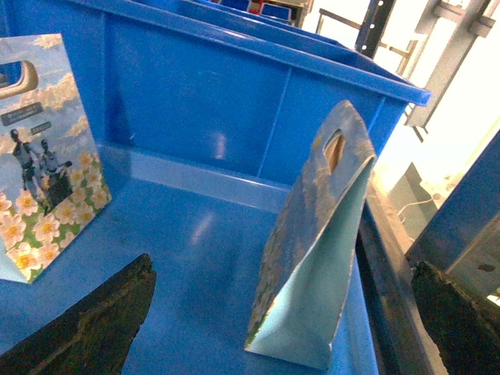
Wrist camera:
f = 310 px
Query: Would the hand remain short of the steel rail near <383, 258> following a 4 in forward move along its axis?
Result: yes
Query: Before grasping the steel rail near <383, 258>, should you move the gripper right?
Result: yes
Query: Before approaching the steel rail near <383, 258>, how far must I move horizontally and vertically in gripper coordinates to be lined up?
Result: 4.5 in to the right and 5.6 in down
